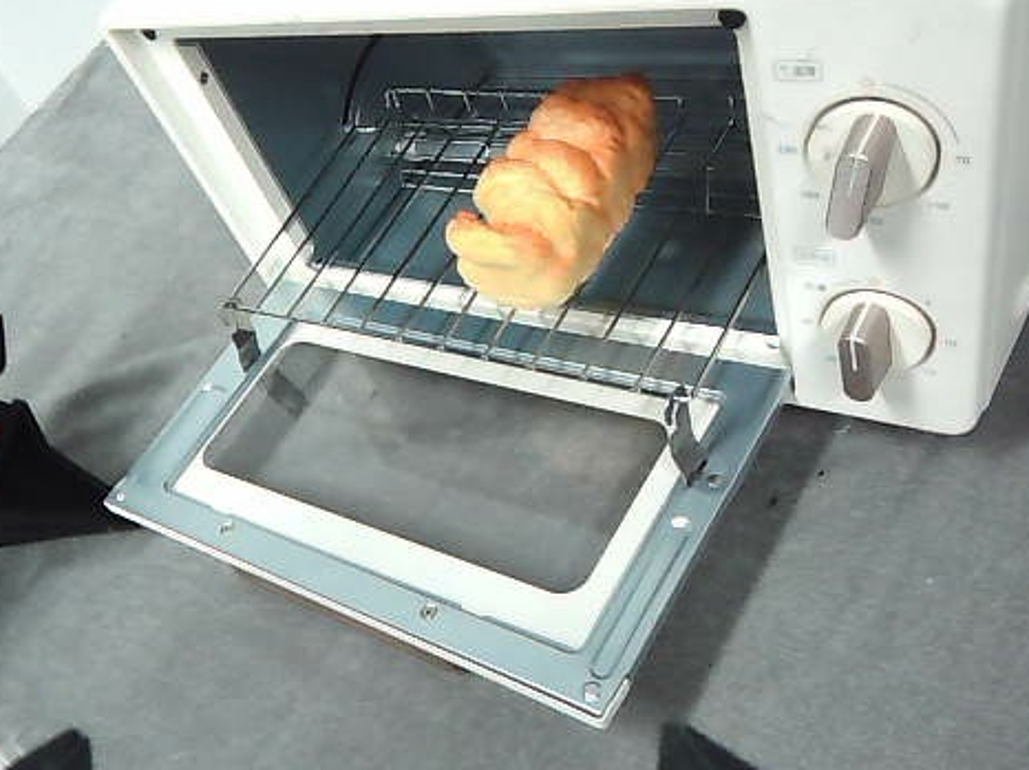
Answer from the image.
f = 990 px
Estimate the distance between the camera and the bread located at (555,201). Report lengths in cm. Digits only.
38.4
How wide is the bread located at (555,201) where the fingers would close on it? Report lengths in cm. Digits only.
5.6
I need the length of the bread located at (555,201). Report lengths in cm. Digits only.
10.8
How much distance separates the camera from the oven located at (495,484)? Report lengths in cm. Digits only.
47.5
